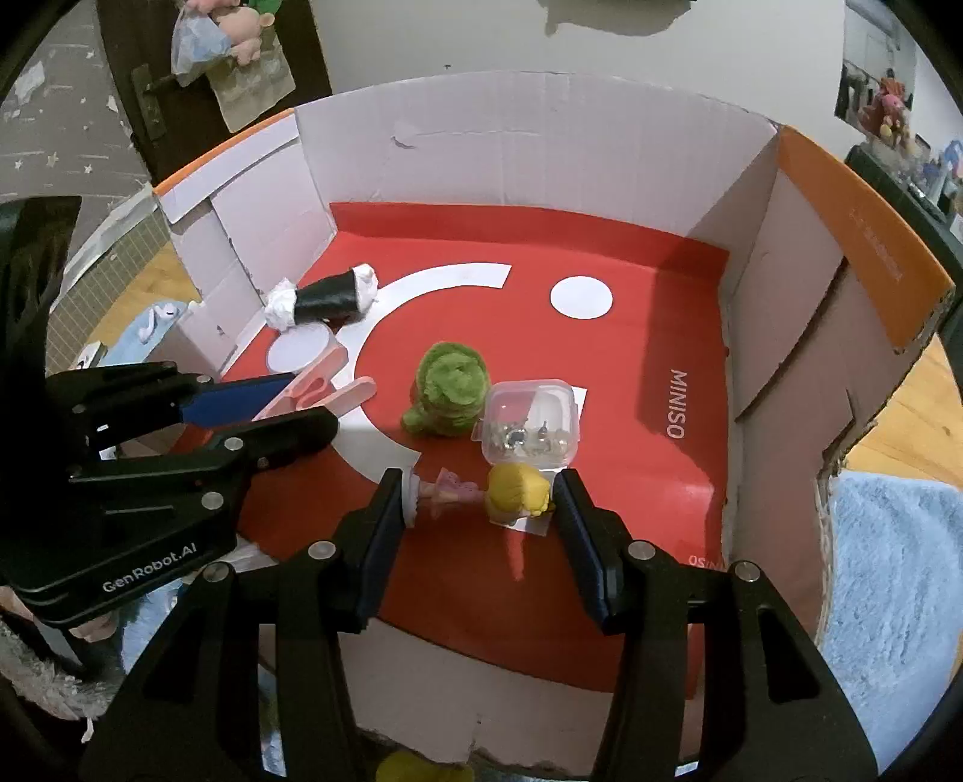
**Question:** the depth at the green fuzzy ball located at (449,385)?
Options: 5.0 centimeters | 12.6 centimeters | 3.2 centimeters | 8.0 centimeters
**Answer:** 12.6 centimeters

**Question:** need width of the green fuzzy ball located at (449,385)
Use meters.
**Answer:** 0.026 meters

